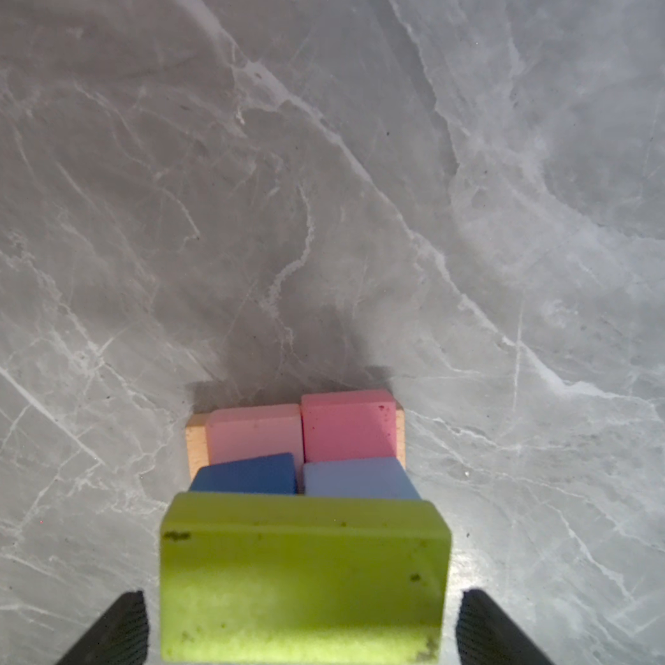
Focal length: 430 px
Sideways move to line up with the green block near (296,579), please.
1 mm left

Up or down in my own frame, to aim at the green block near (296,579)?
Up

